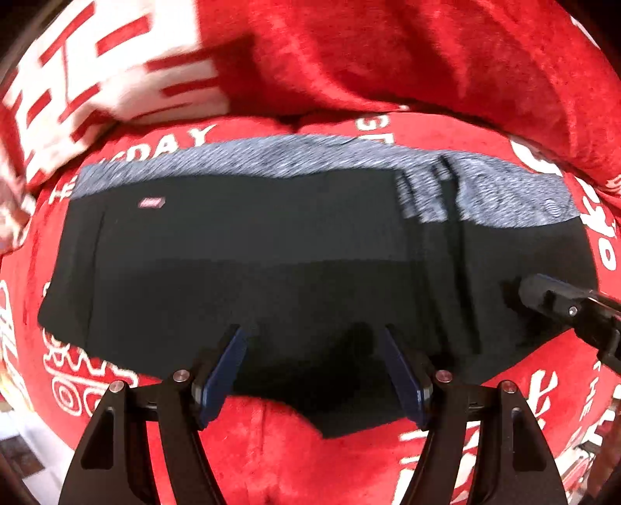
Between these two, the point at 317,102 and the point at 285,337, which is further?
the point at 317,102

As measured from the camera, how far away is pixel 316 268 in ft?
0.527

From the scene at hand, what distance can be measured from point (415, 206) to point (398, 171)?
0.035m

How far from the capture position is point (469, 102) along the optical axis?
175mm

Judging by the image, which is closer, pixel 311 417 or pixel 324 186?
pixel 311 417

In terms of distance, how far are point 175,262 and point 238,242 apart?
0.169ft

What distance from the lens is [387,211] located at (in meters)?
0.171

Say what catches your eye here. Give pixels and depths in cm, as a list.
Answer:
- pants [272, 264]: 16.1 cm

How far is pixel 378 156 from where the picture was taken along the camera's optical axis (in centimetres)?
18.5

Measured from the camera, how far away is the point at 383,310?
0.149m

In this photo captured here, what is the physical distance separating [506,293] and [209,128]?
1.034 ft

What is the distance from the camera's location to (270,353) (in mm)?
142

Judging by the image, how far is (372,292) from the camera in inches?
6.06

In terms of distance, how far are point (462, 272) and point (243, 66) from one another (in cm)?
23.7

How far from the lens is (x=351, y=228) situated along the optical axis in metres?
0.169

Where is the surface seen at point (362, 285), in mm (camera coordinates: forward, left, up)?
(156, -35, -17)

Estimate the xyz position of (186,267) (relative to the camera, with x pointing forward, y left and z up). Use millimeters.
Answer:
(157, 90, -5)
